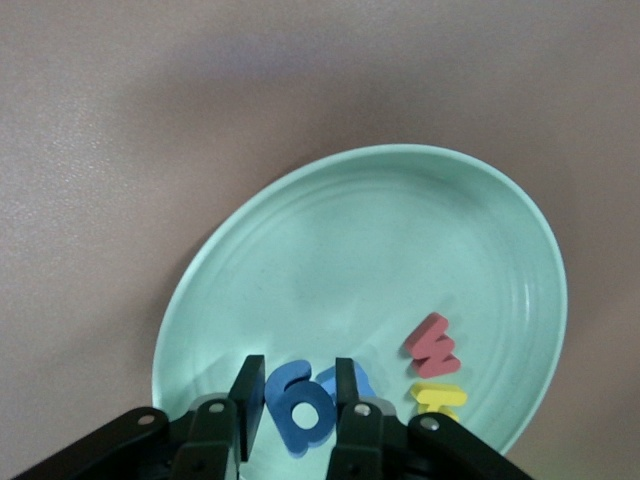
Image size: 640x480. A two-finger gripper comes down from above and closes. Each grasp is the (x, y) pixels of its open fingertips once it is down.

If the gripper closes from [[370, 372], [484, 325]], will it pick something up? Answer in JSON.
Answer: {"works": true}

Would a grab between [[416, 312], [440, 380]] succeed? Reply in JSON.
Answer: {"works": false, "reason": "slips"}

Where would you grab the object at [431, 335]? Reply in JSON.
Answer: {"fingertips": [[390, 368], [466, 328]]}

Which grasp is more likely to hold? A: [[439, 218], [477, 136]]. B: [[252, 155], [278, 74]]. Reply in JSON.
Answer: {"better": "A", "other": "misses"}

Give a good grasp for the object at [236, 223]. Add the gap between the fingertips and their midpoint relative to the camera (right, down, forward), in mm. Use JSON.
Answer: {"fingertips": [[422, 208], [449, 127]], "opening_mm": 37, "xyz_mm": [51, -34, 174]}

